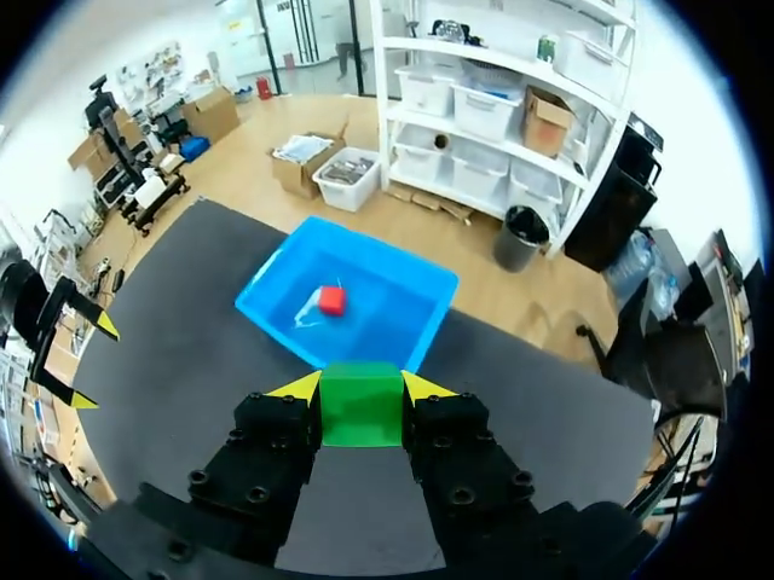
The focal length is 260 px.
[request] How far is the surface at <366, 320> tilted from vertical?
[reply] 89°.
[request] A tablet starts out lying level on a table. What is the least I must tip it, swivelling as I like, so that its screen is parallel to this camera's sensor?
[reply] 29°.
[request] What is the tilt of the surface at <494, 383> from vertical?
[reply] 90°.
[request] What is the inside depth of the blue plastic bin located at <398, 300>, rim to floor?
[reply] 6.9 cm.
